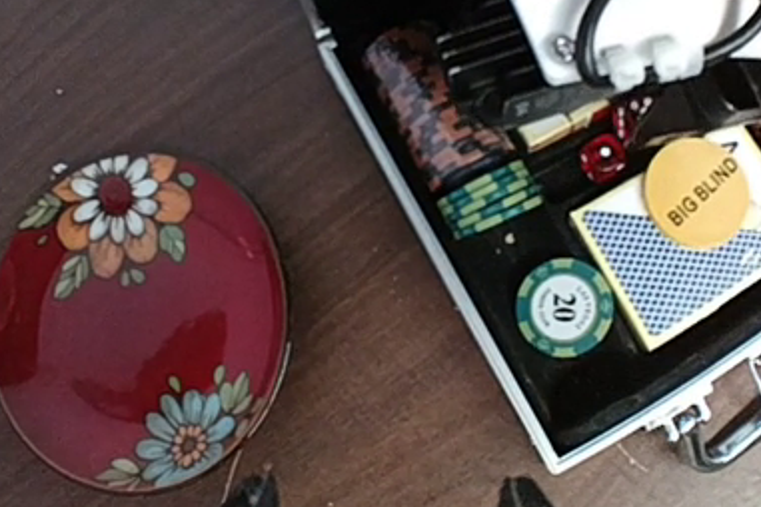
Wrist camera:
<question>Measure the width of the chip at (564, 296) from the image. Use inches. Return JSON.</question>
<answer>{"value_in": 1.5}</answer>
